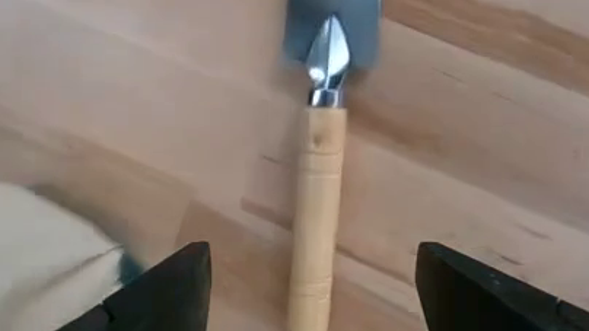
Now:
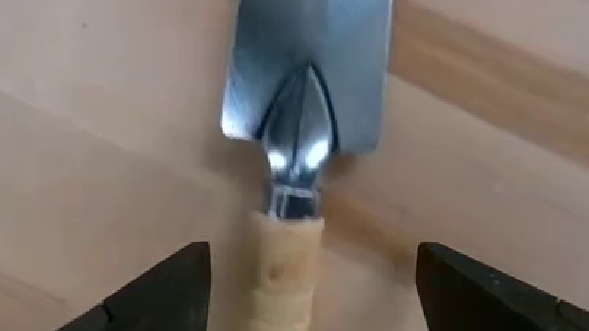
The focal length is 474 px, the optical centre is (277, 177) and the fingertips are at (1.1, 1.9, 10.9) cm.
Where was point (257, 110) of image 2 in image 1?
[302, 43]
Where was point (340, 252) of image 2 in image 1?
[364, 137]
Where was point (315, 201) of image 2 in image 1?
[339, 96]
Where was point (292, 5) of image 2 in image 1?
out of view
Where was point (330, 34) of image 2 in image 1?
out of view
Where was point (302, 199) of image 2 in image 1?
[330, 93]
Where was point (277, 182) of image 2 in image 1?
[317, 88]
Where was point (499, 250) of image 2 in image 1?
[469, 130]
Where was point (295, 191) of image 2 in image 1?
[326, 90]
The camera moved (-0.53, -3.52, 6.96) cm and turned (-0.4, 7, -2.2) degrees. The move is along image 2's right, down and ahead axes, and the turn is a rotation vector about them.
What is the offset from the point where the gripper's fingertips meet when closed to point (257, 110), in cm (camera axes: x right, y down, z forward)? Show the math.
Match in image 1: (302, 43)
Lens distortion: small
With the camera's turn undone = (302, 43) rotated by (0.4, -7, 2.2) degrees = (249, 39)
Shift in y = 39 − 110 = -71 px
Pixels from centre = 39 − 177 = -138 px
Depth = (focal length × move down − pixels from centre × move ahead) ÷ shift = (474 × (-3.52) − (-138) × 6.96) ÷ (-71) = (-1668.48 − (-960.48)) ÷ (-71) = -708 ÷ (-71) = 10.0 cm
Right of the camera = (x − centre x) × depth ÷ focal length = (257 − 277) × 10.0 ÷ 474 = -0.4 cm
Down from the camera = (y − centre y) × depth ÷ focal length = (110 − 177) × 10.0 ÷ 474 = -1.4 cm
From the fingertips = (right, down, depth) − fingertips = (-0.4, -1.4, 10.0) − (1.1, 1.9, 10.9) = (-1.5, -3.3, -0.9) cm
If I closed now, would that point be between the fingertips? no
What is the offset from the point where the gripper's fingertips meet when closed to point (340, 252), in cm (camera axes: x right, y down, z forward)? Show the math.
Match in image 1: (364, 137)
Lens distortion: small
With the camera's turn undone = (364, 137) rotated by (0.4, -7, 2.2) degrees = (307, 137)
Shift in y = 137 − 252 = -115 px
Pixels from centre = 137 − 177 = -40 px
Depth = (focal length × move down − pixels from centre × move ahead) ÷ shift = (474 × (-3.52) − (-40) × 6.96) ÷ (-115) = (-1668.48 − (-278.4)) ÷ (-115) = -1390.08 ÷ (-115) = 12.1 cm
Right of the camera = (x − centre x) × depth ÷ focal length = (340 − 277) × 12.1 ÷ 474 = 1.6 cm
Down from the camera = (y − centre y) × depth ÷ focal length = (252 − 177) × 12.1 ÷ 474 = 1.9 cm
From the fingertips = (right, down, depth) − fingertips = (1.6, 1.9, 12.1) − (1.1, 1.9, 10.9) = (0.5, 0.0, 1.2) cm
If I closed now, would that point be between the fingertips? maybe
